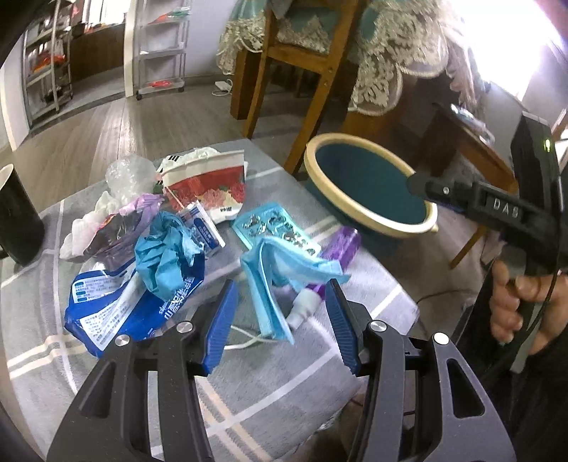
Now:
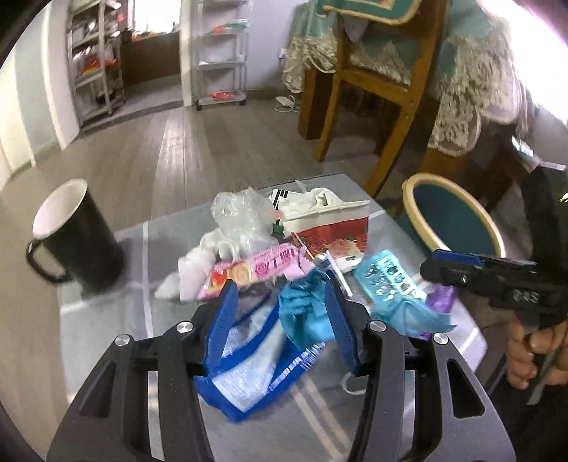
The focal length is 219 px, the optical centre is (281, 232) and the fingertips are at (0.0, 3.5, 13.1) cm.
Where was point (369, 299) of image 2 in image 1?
[246, 249]
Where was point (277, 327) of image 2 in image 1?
[137, 271]
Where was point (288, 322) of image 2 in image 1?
[144, 272]
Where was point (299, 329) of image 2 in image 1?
[153, 279]
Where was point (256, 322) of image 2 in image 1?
[129, 272]
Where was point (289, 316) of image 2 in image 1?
[144, 268]
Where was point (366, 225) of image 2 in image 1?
[240, 174]
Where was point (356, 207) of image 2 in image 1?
[225, 156]
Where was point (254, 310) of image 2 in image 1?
[130, 261]
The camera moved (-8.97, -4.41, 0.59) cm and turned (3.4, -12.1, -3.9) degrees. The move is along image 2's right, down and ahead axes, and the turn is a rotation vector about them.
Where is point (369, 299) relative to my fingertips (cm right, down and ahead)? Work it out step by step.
Match in image 1: (246, 249)
Lens distortion: too large to triangulate
Estimated depth ≈ 22.8 cm
Right of the camera ≈ 10.1 cm
Down from the camera ≈ 7.6 cm
Offset = (right, down, depth) - fingertips = (10.1, 7.6, 22.8) - (0.0, 3.5, 13.1) = (10.1, 4.1, 9.7) cm
Between the fingers? no
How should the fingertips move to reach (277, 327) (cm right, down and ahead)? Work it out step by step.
Match in image 1: (137, 271)
Lens distortion: too large to triangulate
Estimated depth ≈ 17.5 cm
Right of the camera ≈ -0.4 cm
Down from the camera ≈ 8.1 cm
Offset = (right, down, depth) - fingertips = (-0.4, 8.1, 17.5) - (0.0, 3.5, 13.1) = (-0.4, 4.6, 4.4) cm
Between the fingers? no
